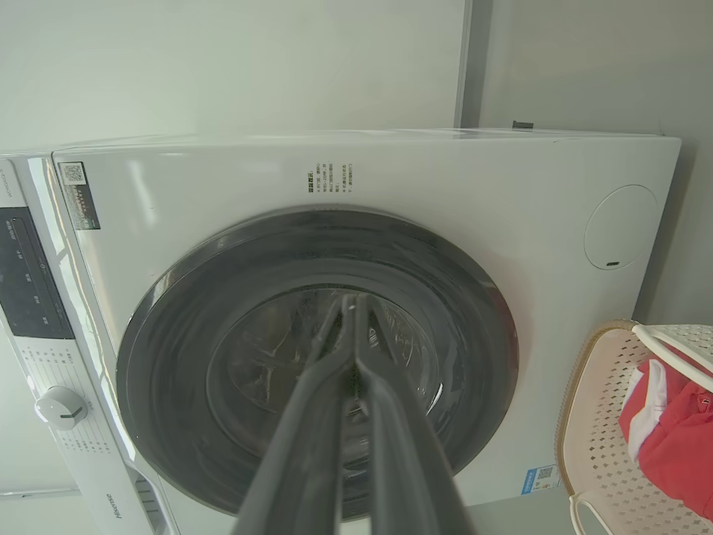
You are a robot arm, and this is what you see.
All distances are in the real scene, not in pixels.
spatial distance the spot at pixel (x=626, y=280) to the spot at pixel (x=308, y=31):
31.1 in
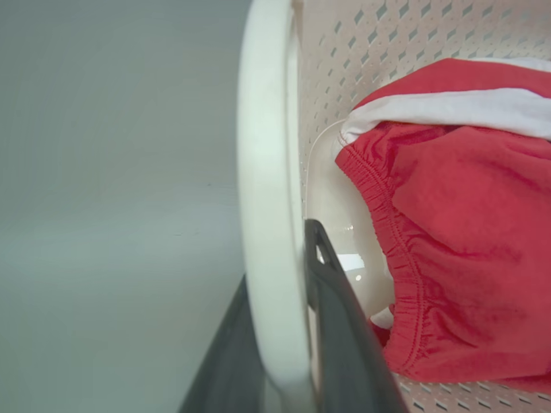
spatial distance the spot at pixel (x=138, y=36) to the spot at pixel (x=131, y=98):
3.7 in
